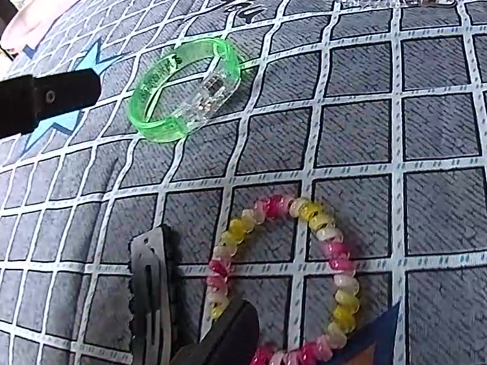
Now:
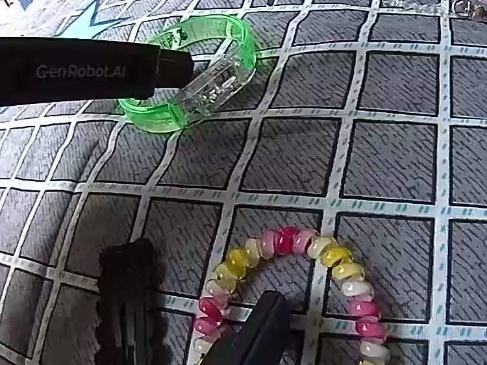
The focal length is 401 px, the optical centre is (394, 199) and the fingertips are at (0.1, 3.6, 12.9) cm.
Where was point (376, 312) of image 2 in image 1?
[347, 251]
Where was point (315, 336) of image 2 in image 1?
[301, 278]
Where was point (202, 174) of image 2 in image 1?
[205, 168]
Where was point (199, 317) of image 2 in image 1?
[210, 276]
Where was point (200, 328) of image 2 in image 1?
[212, 285]
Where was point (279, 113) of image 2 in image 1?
[262, 111]
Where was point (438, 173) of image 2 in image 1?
[393, 138]
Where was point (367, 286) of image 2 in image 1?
[337, 232]
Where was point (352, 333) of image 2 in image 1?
[329, 272]
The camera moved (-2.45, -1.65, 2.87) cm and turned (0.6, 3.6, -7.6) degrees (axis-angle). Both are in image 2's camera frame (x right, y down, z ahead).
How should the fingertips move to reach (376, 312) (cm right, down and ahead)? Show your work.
Match in image 1: (347, 251)
Lens distortion: small
Without the rotation = (347, 251) rotated by (-0.6, -3.6, 7.6) degrees = (314, 247)
Shift in y = 247 − 312 = -65 px
Pixels from centre = 247 − 199 = 48 px
Depth = (focal length × move down − pixels from centre × move ahead) ÷ shift = (401 × (-1.65) − 48 × 2.87) ÷ (-65) = (-661.65 − 137.76) ÷ (-65) = -799.41 ÷ (-65) = 12.3 cm
Right of the camera = (x − centre x) × depth ÷ focal length = (376 − 394) × 12.3 ÷ 401 = -0.6 cm
Down from the camera = (y − centre y) × depth ÷ focal length = (312 − 199) × 12.3 ÷ 401 = 3.5 cm
Offset = (right, down, depth) − fingertips = (-0.6, 3.5, 12.3) − (0.1, 3.6, 12.9) = (-0.7, -0.1, -0.6) cm
Between the fingers? yes
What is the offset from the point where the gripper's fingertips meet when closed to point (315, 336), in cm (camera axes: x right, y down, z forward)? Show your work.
Match in image 1: (301, 278)
Lens distortion: too large to triangulate
Depth by eye ≈ 11.9 cm
Right of the camera ≈ -2.5 cm
Down from the camera ≈ 4.3 cm
Offset = (right, down, depth) − fingertips = (-2.5, 4.3, 11.9) − (0.1, 3.6, 12.9) = (-2.6, 0.7, -1.0) cm
Between the fingers? maybe
